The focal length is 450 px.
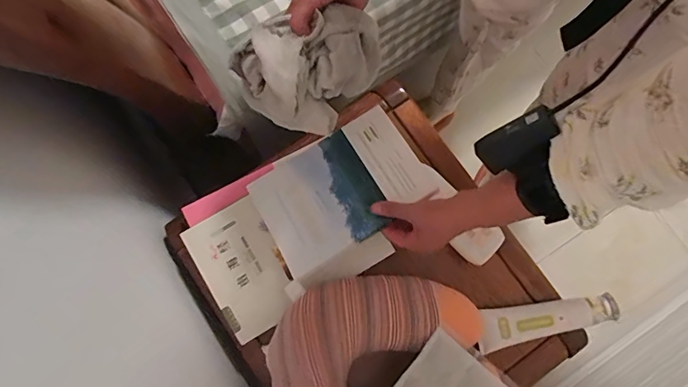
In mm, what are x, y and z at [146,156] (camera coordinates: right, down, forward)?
(-300, -56, 682)

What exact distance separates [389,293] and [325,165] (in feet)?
0.61

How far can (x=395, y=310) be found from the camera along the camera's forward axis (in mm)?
574

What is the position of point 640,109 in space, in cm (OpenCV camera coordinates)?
(22.0, -6.2, 33.2)

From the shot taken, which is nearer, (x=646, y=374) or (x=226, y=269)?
(x=226, y=269)

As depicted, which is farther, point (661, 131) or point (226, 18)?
point (226, 18)

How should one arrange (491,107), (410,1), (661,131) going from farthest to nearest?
(491,107), (410,1), (661,131)

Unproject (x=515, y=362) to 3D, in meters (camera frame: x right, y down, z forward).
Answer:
(0.239, 0.236, 0.625)

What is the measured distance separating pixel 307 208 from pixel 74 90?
328mm

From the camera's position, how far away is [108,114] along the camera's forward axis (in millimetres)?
622

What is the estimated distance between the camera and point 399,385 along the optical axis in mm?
543

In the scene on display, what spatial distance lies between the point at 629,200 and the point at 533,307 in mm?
298

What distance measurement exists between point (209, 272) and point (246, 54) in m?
0.28

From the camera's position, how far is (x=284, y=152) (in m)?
0.64

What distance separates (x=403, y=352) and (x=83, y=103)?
0.52 m

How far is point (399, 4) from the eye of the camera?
728mm

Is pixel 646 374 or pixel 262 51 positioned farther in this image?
pixel 646 374

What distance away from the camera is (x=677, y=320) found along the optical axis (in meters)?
0.93

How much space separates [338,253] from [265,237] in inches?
4.58

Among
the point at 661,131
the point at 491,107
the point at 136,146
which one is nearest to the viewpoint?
the point at 661,131

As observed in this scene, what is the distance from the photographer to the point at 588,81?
633 mm

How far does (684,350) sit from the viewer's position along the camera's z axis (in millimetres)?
835

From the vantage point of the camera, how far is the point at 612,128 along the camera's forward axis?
0.34 metres
